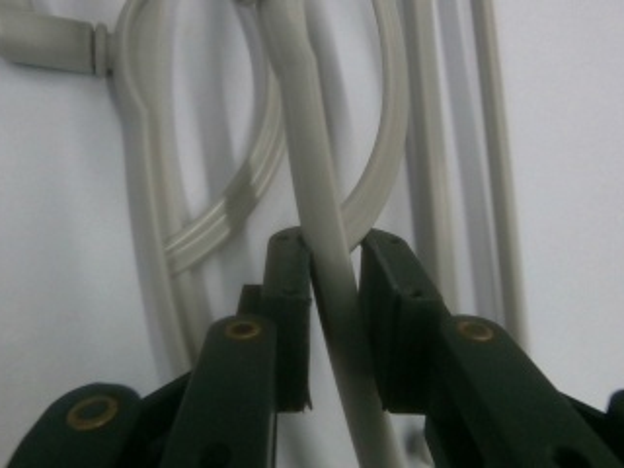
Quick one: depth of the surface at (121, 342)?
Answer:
Looks like 10.7 centimetres.
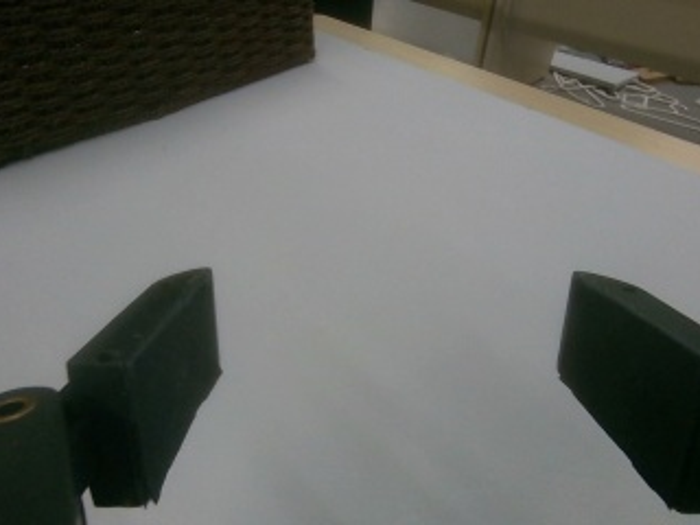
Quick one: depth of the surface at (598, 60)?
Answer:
Looks like 227.2 centimetres.
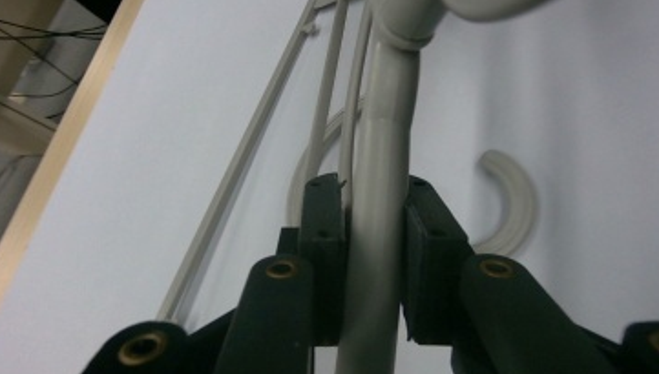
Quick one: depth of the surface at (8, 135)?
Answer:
Looks like 160.6 centimetres.
